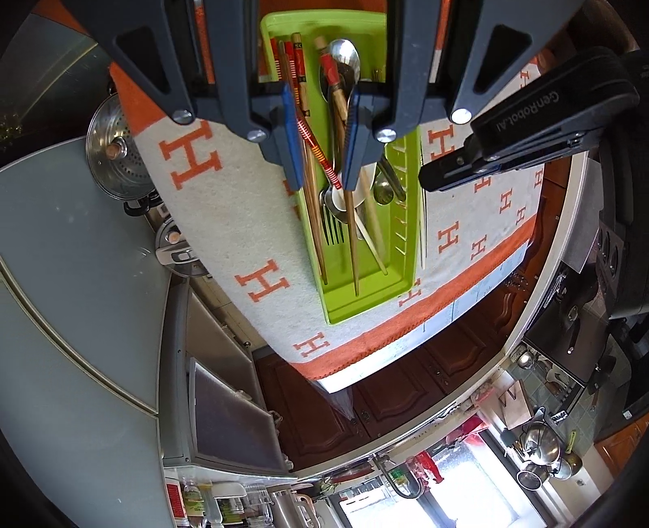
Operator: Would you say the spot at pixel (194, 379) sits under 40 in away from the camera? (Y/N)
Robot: Y
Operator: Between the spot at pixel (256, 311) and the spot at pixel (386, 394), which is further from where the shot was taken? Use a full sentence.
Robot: Of the two, the spot at pixel (386, 394) and the spot at pixel (256, 311), the farther is the spot at pixel (386, 394).
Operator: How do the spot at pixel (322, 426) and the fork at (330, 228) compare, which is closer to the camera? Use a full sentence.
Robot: In this photo, of the spot at pixel (322, 426) and the fork at (330, 228), the one closer to the camera is the fork at (330, 228).
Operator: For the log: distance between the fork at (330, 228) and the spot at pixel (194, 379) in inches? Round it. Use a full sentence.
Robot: In the real scene, the fork at (330, 228) and the spot at pixel (194, 379) are separated by 22 in, point to point.
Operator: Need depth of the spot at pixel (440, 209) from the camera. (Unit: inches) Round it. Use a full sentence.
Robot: The spot at pixel (440, 209) is at a depth of 12 in.
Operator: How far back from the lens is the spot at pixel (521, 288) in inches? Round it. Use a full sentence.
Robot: From the lens, the spot at pixel (521, 288) is about 27 in away.
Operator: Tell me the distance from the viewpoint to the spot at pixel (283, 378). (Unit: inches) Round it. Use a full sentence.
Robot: The photo places the spot at pixel (283, 378) at a depth of 43 in.
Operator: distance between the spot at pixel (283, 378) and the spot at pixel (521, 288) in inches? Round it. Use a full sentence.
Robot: The segment joining the spot at pixel (283, 378) and the spot at pixel (521, 288) has a length of 44 in.
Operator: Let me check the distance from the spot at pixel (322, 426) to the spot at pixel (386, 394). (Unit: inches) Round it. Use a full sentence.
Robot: The distance from the spot at pixel (322, 426) to the spot at pixel (386, 394) is 12 in.
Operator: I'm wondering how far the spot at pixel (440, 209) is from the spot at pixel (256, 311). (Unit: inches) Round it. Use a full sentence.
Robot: Going straight from the spot at pixel (256, 311) to the spot at pixel (440, 209) covers 11 in.
